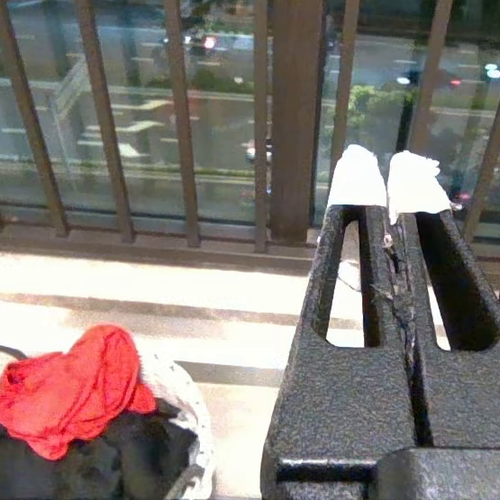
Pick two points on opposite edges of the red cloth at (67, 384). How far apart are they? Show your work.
Real span ≈ 13.8 cm
Opposite edges: (53, 353), (91, 438)
Apparent span = √((91 − 53)² + (438 − 353)²) = 93 px
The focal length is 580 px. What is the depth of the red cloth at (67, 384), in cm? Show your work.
Depth = focal length × real span / apparent span = 580 × 13.8 / 93 = 86.1 cm
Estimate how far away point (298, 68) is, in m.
0.909
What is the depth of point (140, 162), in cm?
110.8
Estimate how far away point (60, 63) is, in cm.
96.3
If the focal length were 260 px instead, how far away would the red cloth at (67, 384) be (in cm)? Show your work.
Depth = focal length × real span / apparent span = 260 × 13.8 / 93 = 38.6 cm
